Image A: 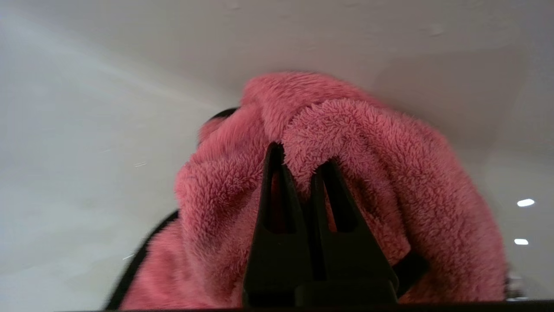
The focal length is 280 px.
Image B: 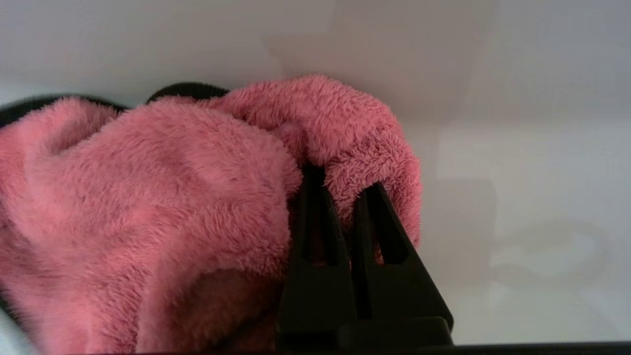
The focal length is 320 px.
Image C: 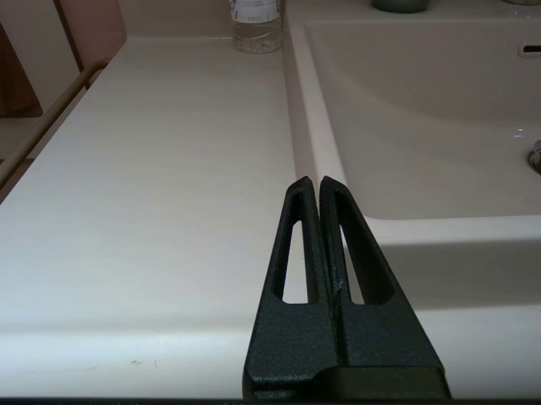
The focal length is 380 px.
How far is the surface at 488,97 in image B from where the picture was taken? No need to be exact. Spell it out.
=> Twelve centimetres
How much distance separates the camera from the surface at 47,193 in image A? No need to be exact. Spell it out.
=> Eighteen centimetres
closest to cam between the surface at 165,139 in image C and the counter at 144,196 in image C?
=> The counter at 144,196 in image C
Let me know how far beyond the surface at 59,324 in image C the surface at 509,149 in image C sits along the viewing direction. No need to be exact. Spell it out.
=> Twenty-two centimetres
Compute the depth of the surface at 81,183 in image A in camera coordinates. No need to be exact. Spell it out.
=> Eighteen centimetres
